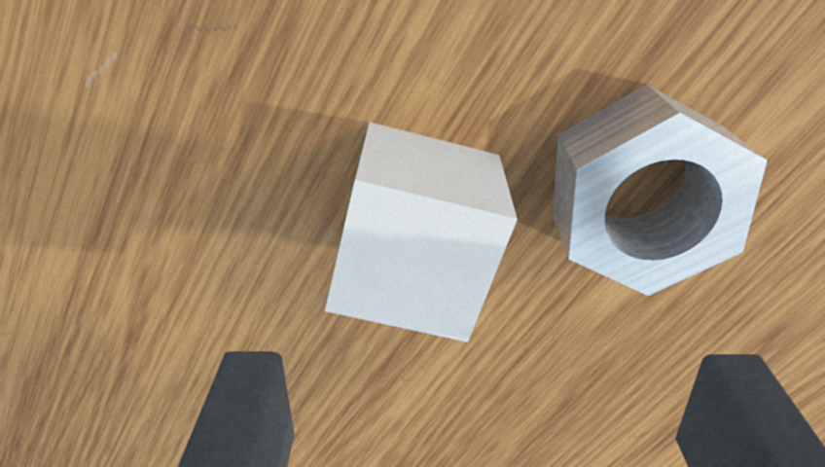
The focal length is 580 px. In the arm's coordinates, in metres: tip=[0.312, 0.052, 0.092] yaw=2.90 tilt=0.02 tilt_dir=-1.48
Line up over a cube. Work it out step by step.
Cube: pixel (421, 233)
Where the gripper would land: (476, 312)
Gap right in the picture ≈ -0.010 m
Gap up in the picture ≈ 0.016 m
Picture right, in the arm's axes = (cos(yaw), sin(yaw)) = (cos(2.90), sin(2.90)) = (-0.971, 0.239)
Picture up, in the arm's axes = (-sin(yaw), cos(yaw)) = (-0.239, -0.971)
Move = gap right × picture right + gap up × picture up = -0.010 × (-0.971, 0.239) + 0.016 × (-0.239, -0.971) = (0.006, -0.018) m
New position = tip + move = (0.312, 0.052) + (0.006, -0.018) = (0.318, 0.034) m
Distance to move = √(0.006² + (-0.018)²) = 0.019 m
Lined up already (within 0.02 m)? 0.019 < 0.02, so yes
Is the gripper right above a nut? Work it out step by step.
Nut: pixel (675, 226)
Where the gripper would land: (476, 312)
Gap right in the picture ≈ 0.041 m
Gap up in the picture ≈ 0.007 m
Picture right, in the arm's axes = (cos(yaw), sin(yaw)) = (cos(2.90), sin(2.90)) = (-0.971, 0.239)
Picture up, in the arm's axes = (-sin(yaw), cos(yaw)) = (-0.239, -0.971)
Move = gap right × picture right + gap up × picture up = 0.041 × (-0.971, 0.239) + 0.007 × (-0.239, -0.971) = (-0.041, 0.003) m
New position = tip + move = (0.312, 0.052) + (-0.041, 0.003) = (0.271, 0.055) m
Distance to move = √((-0.041)² + 0.003²) = 0.041 m
Lined up (within 0.02 m)? 0.041 ≥ 0.02, so no
